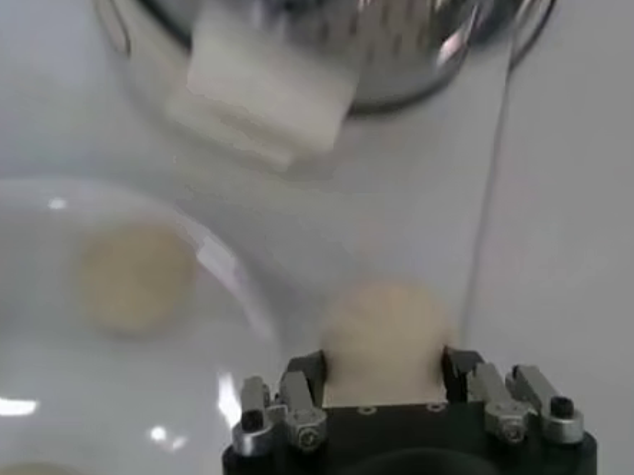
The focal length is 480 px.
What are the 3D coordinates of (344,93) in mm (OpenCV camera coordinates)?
(15, -77, 257)

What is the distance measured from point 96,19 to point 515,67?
44.0 cm

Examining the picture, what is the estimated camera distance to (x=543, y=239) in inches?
21.05

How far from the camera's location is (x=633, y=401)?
55.1 cm

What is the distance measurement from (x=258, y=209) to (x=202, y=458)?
0.694 feet

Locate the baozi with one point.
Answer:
(385, 334)

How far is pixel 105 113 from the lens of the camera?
1.312 ft

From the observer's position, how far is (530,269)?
1.716ft

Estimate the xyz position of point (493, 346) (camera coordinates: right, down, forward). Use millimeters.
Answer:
(190, 118, 492)

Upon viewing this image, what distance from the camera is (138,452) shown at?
1.210 feet

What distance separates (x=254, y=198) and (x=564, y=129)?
39.9cm

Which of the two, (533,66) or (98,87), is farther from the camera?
(533,66)

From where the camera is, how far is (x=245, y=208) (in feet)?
1.41

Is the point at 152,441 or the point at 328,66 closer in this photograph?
the point at 328,66

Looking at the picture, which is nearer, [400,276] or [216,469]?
[216,469]

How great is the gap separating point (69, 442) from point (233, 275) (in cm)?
16.7

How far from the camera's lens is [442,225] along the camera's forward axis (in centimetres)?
50.0

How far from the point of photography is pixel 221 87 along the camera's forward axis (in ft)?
0.79
